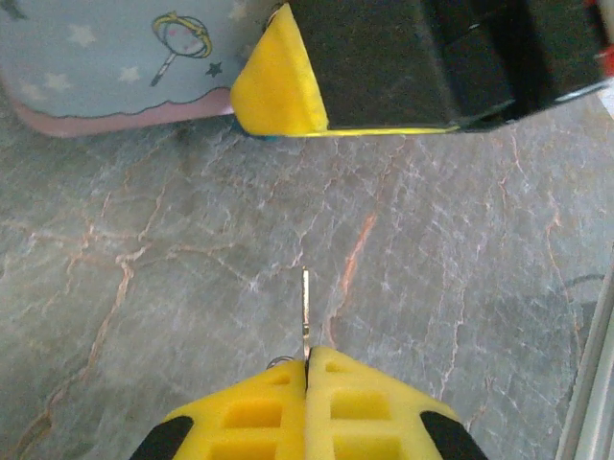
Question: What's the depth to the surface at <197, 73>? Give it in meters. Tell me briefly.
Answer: In this image, the depth of the surface at <197, 73> is roughly 0.127 m.

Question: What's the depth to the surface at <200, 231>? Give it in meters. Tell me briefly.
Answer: In this image, the depth of the surface at <200, 231> is roughly 0.162 m.

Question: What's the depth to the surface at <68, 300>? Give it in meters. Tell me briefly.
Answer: In this image, the depth of the surface at <68, 300> is roughly 0.129 m.

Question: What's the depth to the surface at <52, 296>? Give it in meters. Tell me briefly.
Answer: In this image, the depth of the surface at <52, 296> is roughly 0.127 m.

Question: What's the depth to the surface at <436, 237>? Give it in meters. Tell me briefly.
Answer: In this image, the depth of the surface at <436, 237> is roughly 0.244 m.

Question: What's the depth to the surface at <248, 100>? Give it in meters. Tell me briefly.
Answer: In this image, the depth of the surface at <248, 100> is roughly 0.121 m.

